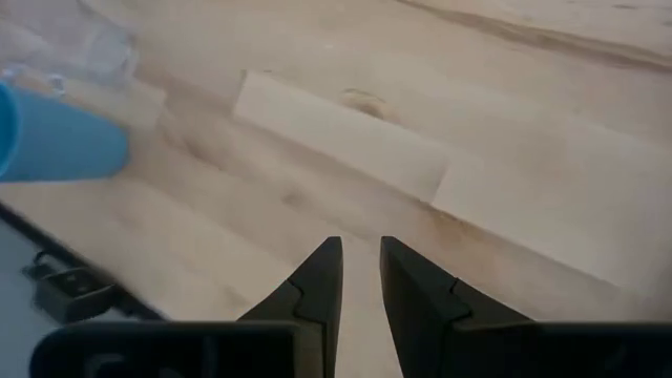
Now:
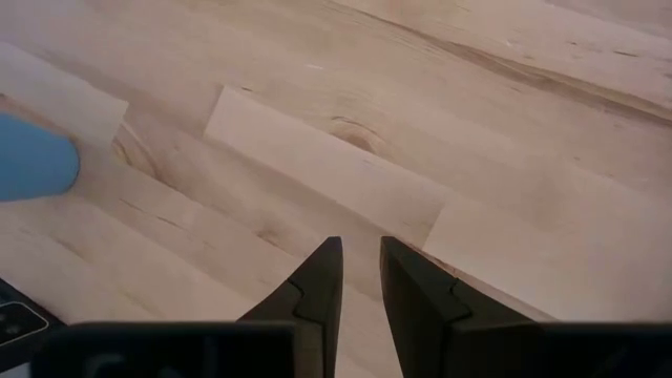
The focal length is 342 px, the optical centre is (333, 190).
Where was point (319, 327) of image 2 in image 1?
on the gripper
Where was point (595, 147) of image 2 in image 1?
[594, 99]
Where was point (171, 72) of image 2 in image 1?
[202, 61]
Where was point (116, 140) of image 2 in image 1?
[158, 124]
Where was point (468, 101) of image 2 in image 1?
[470, 65]
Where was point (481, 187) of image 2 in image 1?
[484, 144]
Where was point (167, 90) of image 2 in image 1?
[199, 78]
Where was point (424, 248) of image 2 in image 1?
[433, 205]
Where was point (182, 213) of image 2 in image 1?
[216, 185]
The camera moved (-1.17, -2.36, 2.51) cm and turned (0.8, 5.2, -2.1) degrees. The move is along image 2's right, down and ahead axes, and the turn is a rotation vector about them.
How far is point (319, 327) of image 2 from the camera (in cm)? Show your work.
In image 1: it moves with the camera, so can't triangulate
Estimated depth ~ 6.3 cm
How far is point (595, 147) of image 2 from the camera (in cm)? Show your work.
In image 1: (594, 99)
Lens distortion: small
Without the rotation = (594, 99) rotated by (-0.8, -5.2, 2.1) degrees = (550, 118)
Parallax in x = 550 - 595 = -45 px
Pixels from centre = 550 - 333 = 217 px
Depth = (focal length * move right - pixels from centre * move ahead) / parallax = (342 * (-1.17) - 217 * 2.51) / (-45) = (-400.14 - 544.67) / (-45) = -944.81 / (-45) = 21.0 cm
